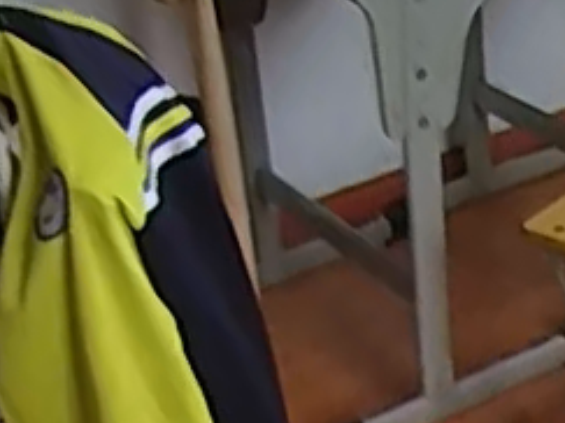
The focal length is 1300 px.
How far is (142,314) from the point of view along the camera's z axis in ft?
2.934

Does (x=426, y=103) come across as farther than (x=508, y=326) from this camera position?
No

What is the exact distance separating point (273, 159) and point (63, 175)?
1.119 m

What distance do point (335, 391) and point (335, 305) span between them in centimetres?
12.2

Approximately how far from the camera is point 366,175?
2.026 meters

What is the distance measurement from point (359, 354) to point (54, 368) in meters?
0.946

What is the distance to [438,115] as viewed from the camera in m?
1.496

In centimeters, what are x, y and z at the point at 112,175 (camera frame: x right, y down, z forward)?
(-11.1, -2.3, 87.5)

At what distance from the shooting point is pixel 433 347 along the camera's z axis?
5.358 feet

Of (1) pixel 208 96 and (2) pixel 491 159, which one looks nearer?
(1) pixel 208 96

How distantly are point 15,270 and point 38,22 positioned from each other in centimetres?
24.2

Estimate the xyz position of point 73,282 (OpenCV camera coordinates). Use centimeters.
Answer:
(-13.9, 4.8, 88.3)

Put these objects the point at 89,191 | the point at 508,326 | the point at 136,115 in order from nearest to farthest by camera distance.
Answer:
1. the point at 89,191
2. the point at 136,115
3. the point at 508,326

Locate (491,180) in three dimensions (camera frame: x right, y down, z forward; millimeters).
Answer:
(349, -53, 2156)

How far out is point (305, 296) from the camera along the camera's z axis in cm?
187.0

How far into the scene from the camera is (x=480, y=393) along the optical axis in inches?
65.47

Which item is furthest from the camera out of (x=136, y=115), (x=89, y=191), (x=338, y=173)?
(x=338, y=173)

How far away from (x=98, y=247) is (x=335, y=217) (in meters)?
1.169

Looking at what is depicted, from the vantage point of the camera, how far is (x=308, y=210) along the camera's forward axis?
205.9 centimetres

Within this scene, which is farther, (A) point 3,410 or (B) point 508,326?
(B) point 508,326

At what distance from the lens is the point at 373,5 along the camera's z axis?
53.50 inches

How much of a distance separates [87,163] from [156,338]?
0.429 feet

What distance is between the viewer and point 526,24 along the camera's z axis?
2.026 m
